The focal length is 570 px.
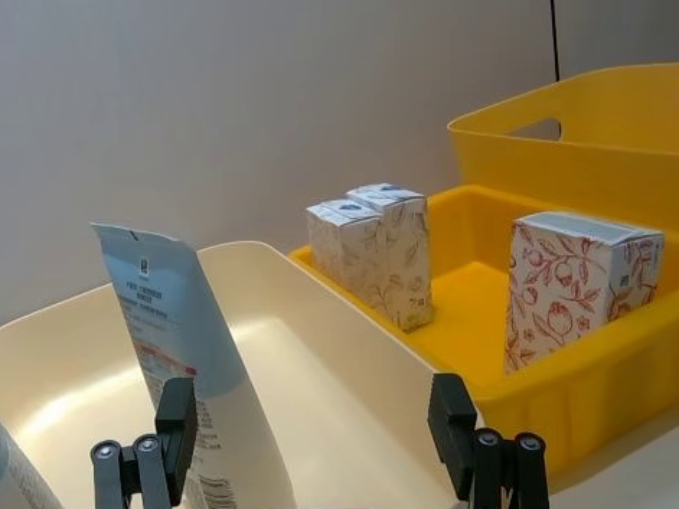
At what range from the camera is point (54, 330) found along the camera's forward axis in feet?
1.411

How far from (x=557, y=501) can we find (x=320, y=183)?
32.8 centimetres

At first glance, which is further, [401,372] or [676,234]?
[676,234]

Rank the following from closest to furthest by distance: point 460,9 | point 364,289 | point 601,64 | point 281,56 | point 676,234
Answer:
point 676,234, point 364,289, point 281,56, point 460,9, point 601,64

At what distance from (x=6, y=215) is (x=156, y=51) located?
0.167m

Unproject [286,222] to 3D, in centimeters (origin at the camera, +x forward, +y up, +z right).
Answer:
(51.0, 2.8, -4.8)

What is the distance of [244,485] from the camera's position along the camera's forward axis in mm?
226

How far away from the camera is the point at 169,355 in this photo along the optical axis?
0.208m

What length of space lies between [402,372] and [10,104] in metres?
0.331

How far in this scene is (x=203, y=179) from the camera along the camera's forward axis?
1.530ft

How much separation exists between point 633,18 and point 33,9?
0.574 meters

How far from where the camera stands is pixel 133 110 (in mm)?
429

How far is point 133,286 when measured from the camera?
207 millimetres

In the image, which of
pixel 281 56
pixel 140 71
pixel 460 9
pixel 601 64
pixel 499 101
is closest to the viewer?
pixel 140 71

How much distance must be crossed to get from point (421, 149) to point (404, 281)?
19.1 centimetres

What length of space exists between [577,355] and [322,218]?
0.196m

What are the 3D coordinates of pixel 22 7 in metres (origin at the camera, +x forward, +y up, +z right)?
(0.381, 0.170, -0.218)

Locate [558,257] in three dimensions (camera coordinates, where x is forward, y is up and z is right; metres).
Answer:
(0.292, -0.002, 0.109)

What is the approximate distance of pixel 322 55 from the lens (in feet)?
1.599

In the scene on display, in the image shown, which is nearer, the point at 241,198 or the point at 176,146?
the point at 176,146

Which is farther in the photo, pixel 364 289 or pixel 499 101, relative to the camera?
pixel 499 101

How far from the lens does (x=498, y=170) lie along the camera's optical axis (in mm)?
456

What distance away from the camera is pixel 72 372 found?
0.441 metres
